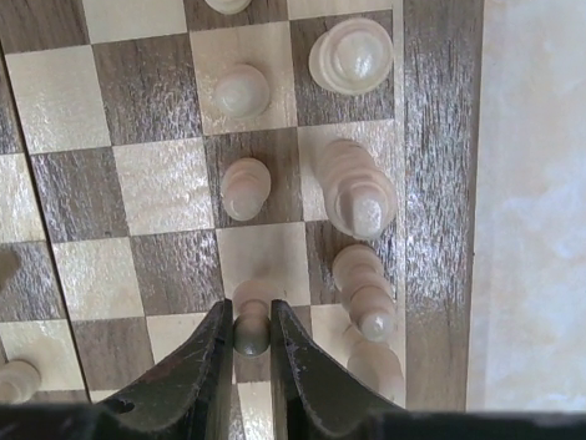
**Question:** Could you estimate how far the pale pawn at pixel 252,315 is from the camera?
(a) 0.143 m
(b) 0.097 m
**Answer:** a

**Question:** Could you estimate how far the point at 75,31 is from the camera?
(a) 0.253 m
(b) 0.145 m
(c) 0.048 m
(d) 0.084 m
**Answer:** b

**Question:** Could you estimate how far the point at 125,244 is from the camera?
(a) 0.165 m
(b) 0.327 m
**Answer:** a

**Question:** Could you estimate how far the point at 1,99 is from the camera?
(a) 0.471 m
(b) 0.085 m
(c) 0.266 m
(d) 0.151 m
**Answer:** d

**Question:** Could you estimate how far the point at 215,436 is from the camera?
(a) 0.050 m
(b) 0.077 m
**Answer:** b

